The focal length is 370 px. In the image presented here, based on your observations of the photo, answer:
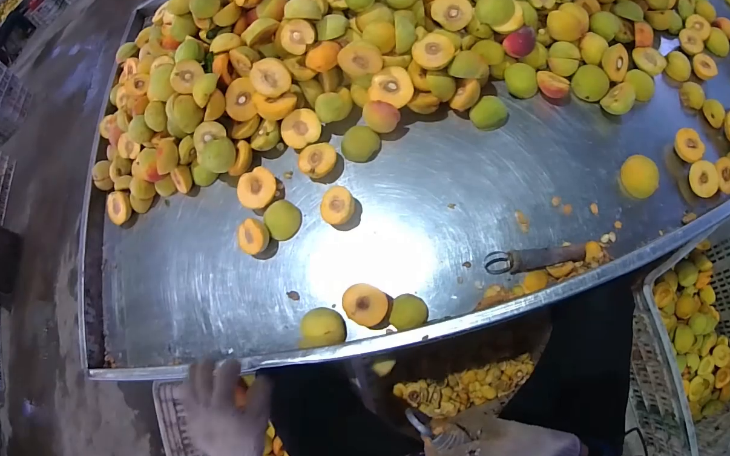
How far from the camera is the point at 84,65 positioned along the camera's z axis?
5.997 ft

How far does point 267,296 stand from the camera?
56.3cm

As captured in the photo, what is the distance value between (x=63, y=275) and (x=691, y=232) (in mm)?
2045

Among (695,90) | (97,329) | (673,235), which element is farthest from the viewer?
(97,329)

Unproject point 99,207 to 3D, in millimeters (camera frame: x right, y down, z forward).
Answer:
(-615, -25, 701)

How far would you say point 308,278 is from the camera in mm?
556

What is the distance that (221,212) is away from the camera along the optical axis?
628 millimetres

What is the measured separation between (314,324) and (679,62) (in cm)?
80.9

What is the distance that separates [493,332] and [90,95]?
7.919 feet

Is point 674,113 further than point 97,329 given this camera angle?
No

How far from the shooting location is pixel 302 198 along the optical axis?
601mm

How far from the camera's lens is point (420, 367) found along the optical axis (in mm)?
765

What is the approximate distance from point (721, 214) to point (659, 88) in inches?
10.97

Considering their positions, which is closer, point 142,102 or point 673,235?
point 673,235

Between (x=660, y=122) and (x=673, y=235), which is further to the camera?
(x=660, y=122)

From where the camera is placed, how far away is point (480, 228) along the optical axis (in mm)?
519

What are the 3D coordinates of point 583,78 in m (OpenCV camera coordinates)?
(0.373, -0.243, 0.512)

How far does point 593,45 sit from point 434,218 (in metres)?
0.428

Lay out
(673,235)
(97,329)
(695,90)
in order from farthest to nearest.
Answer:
(97,329)
(695,90)
(673,235)

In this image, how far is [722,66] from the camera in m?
0.450

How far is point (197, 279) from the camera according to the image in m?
0.600

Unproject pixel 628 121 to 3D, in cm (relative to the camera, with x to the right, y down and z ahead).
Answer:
(44.6, -16.4, 49.5)

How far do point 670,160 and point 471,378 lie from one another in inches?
22.72
